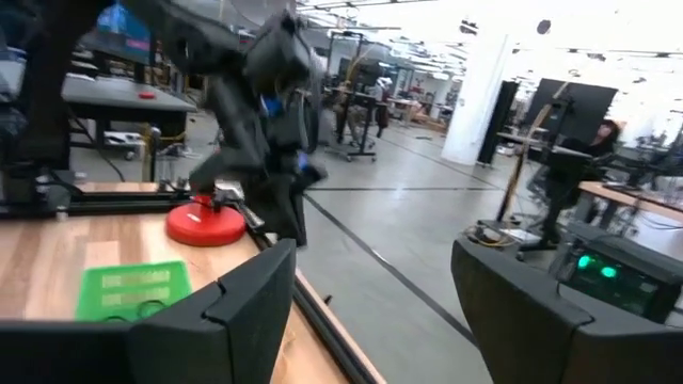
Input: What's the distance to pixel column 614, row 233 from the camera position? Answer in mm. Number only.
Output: 2520
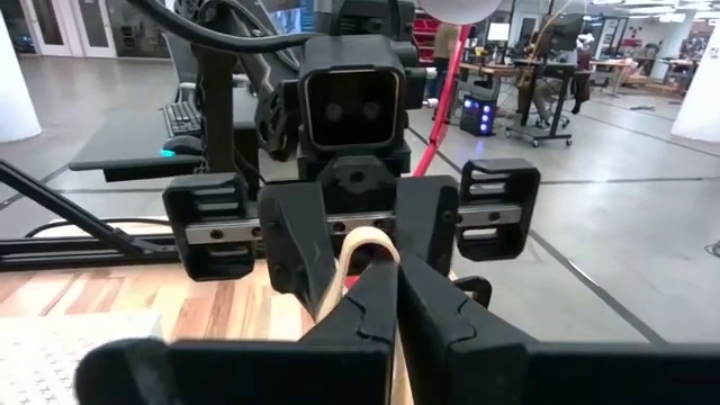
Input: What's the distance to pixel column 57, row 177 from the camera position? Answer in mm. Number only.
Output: 2898
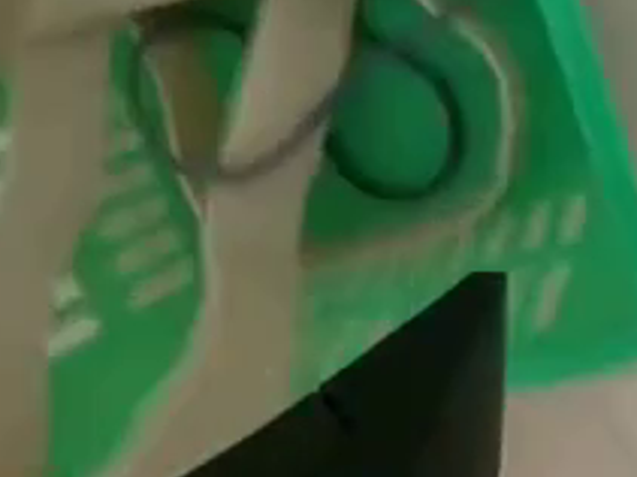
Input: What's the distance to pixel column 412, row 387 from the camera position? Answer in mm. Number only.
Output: 77
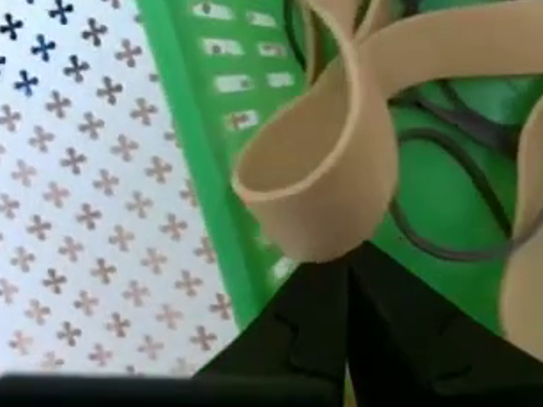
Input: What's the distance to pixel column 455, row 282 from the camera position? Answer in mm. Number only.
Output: 136
